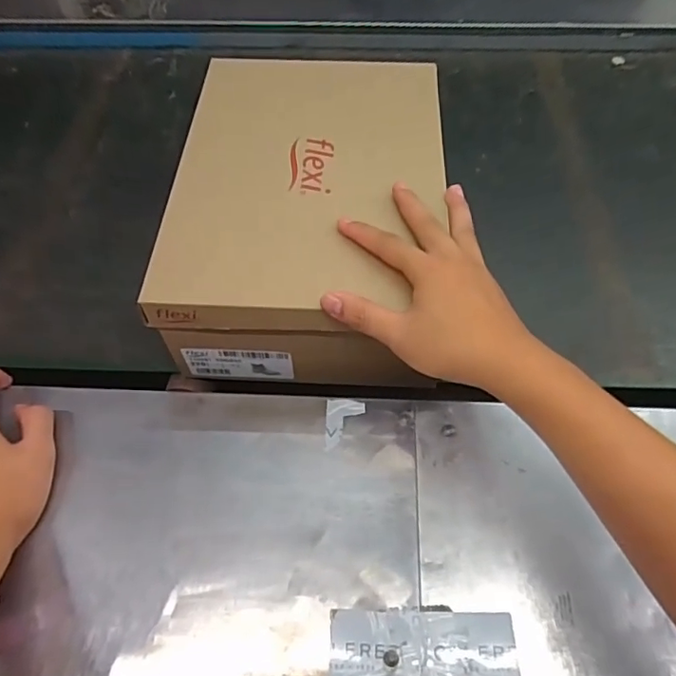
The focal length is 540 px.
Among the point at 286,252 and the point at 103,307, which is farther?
the point at 103,307

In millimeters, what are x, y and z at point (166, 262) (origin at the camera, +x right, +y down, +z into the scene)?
(-141, -62, 444)

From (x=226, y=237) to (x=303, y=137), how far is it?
0.467ft

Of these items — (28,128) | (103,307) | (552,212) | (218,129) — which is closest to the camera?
(218,129)

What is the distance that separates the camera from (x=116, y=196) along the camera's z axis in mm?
687

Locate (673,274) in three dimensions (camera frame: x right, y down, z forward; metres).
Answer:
(0.365, -0.069, 0.586)

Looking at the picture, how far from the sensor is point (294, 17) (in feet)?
2.814

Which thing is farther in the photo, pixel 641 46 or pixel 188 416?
pixel 641 46

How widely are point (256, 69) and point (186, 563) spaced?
510mm

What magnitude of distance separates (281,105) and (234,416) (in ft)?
1.049

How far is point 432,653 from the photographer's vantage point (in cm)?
38.3

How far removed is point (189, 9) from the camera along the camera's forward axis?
85.1cm

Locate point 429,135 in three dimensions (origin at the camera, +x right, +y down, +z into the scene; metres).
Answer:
(0.090, -0.199, 0.528)

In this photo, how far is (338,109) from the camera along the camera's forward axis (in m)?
0.554

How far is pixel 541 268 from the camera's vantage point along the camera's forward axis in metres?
0.616

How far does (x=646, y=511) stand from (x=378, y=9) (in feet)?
2.741

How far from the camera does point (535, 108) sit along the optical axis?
0.756 m

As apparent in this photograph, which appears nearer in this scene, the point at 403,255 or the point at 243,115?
the point at 403,255

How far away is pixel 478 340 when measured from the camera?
0.370 m

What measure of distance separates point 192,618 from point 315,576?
95mm

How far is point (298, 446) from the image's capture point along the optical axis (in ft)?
1.494

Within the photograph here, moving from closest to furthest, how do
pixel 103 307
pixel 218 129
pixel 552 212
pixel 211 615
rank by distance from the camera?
1. pixel 211 615
2. pixel 218 129
3. pixel 103 307
4. pixel 552 212

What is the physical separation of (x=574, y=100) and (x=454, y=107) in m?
0.168
